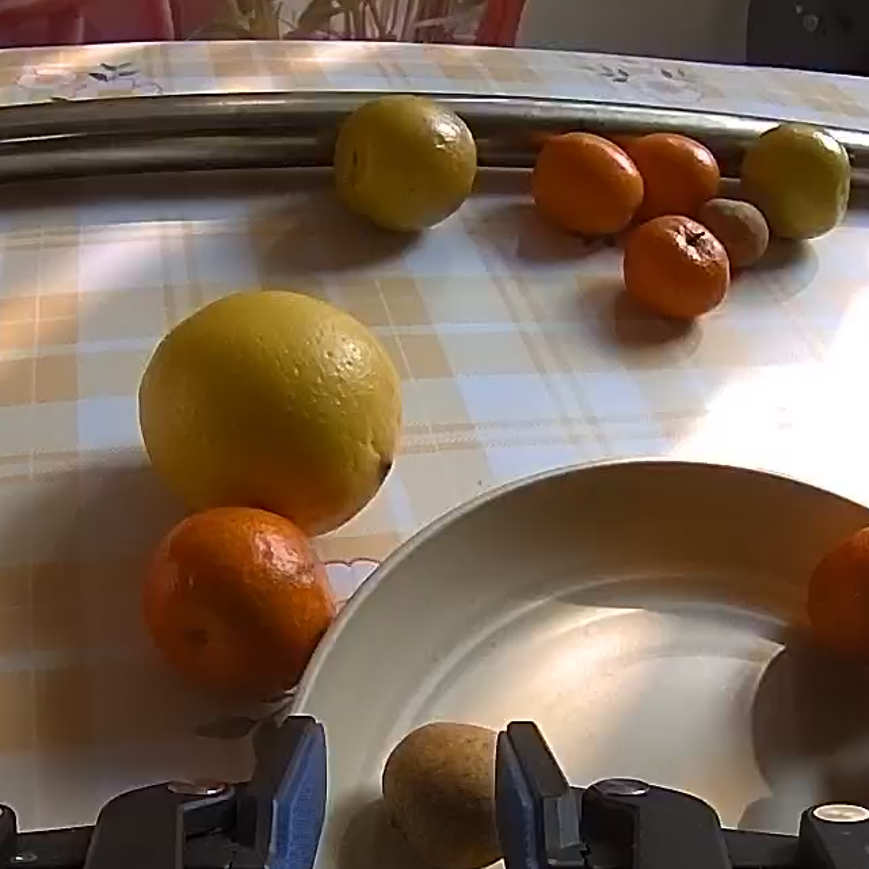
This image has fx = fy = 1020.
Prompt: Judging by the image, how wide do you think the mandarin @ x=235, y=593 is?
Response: 0.037m

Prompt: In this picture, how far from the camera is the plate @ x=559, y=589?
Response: 0.233m

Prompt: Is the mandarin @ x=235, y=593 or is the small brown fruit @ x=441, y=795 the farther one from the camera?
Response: The mandarin

